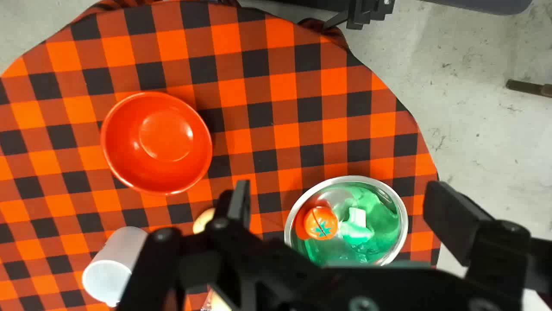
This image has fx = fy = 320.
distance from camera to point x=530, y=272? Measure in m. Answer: The camera is 0.11 m from point x=530, y=272.
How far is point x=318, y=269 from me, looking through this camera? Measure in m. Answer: About 0.09 m from the camera.
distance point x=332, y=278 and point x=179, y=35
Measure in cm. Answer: Estimated: 48 cm.
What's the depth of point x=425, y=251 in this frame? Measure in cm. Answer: It's roughly 62 cm from the lens.
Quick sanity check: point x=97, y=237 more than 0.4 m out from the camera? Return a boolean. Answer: True
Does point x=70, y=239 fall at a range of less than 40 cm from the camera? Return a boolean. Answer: False
